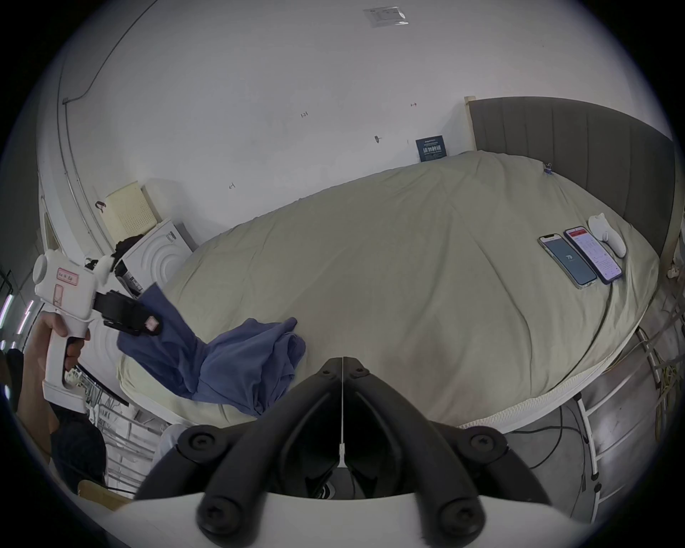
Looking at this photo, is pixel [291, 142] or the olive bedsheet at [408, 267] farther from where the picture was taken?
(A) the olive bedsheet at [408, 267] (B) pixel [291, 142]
B

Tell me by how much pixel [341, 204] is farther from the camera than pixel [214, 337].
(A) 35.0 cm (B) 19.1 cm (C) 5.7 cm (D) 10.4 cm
A

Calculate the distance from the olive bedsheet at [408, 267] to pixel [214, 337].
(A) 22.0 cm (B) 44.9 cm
B

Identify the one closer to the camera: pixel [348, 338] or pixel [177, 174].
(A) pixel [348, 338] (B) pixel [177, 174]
A

